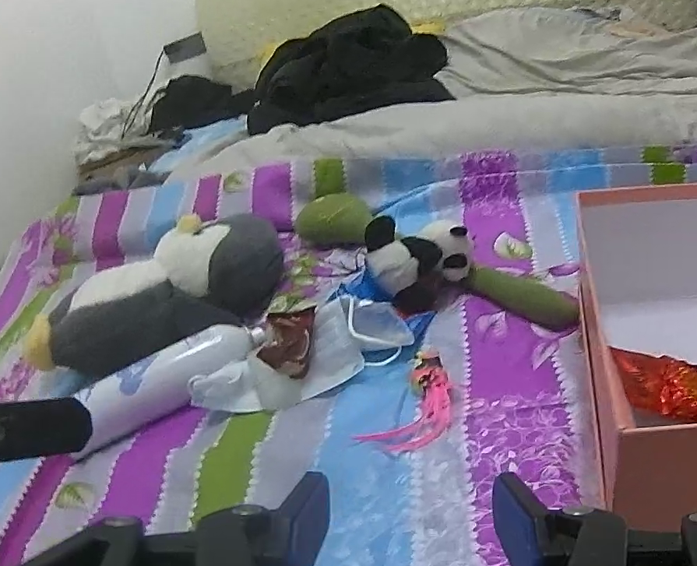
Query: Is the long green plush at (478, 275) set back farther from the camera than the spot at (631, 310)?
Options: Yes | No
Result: Yes
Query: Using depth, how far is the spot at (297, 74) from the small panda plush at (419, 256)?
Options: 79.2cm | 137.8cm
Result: 79.2cm
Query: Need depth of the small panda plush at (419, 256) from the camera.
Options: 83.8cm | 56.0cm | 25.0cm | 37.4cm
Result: 56.0cm
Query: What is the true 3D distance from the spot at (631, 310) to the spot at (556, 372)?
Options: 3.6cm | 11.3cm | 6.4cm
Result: 11.3cm
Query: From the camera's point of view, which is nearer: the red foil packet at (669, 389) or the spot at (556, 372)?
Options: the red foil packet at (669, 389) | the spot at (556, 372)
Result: the red foil packet at (669, 389)
